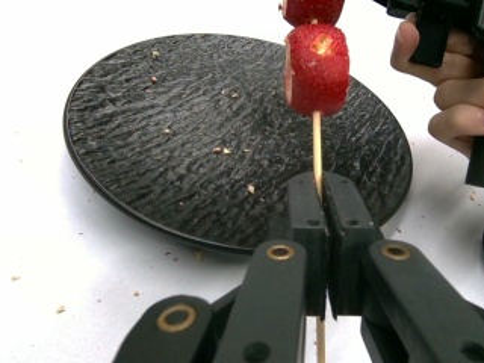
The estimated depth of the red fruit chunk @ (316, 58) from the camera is 9 cm.
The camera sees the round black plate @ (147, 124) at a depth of 19 cm.
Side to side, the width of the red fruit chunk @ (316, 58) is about 2 cm.
